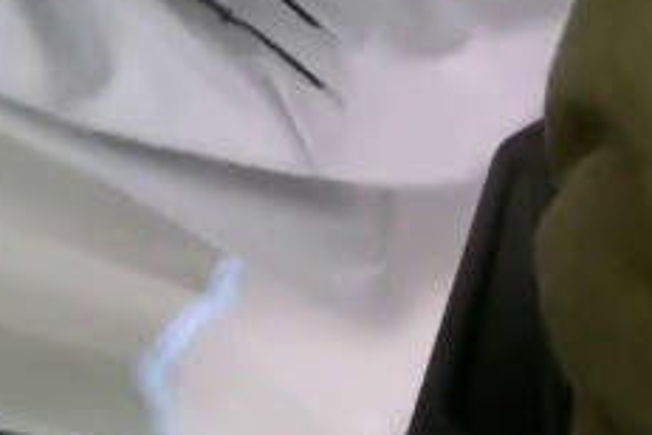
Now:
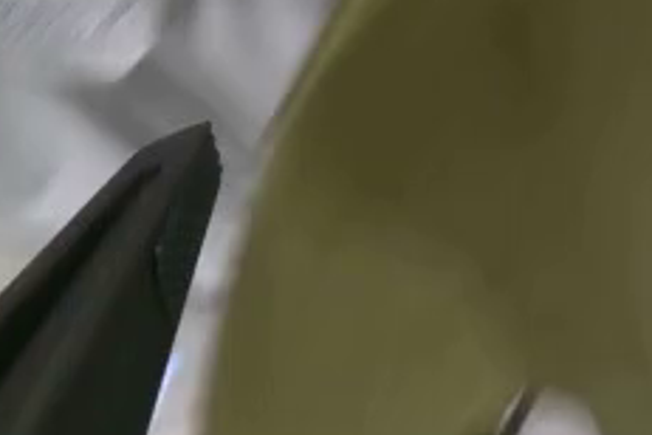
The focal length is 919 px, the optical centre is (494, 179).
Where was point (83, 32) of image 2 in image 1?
out of view
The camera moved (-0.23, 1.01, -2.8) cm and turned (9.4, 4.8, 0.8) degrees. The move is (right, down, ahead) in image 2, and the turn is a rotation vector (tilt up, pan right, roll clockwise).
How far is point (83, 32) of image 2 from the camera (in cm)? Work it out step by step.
Same point in image 1: out of view, so can't triangulate
Depth by eye: about 46.0 cm
